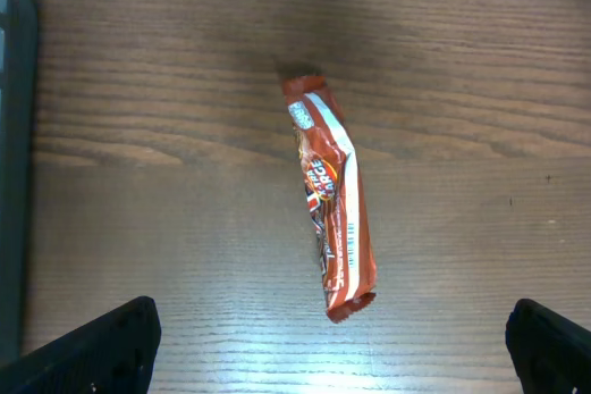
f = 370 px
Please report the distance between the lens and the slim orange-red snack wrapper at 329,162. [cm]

About 25.8 cm from the camera.

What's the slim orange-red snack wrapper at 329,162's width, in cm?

Looks like 4.2 cm.

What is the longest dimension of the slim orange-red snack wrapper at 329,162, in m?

close to 0.168 m

